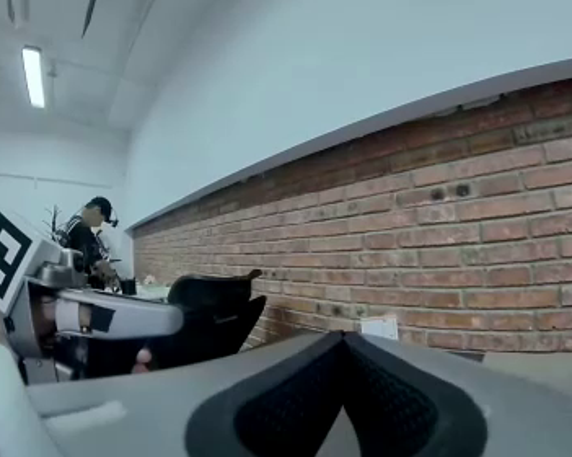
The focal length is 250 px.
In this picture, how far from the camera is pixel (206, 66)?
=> 1502 mm
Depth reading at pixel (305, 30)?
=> 796 mm
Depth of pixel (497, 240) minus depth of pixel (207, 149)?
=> -889 mm
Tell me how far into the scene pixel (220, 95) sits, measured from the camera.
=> 1273 mm
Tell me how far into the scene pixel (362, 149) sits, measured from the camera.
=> 760 mm
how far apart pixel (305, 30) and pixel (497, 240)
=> 986 mm
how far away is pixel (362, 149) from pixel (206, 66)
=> 1379 mm
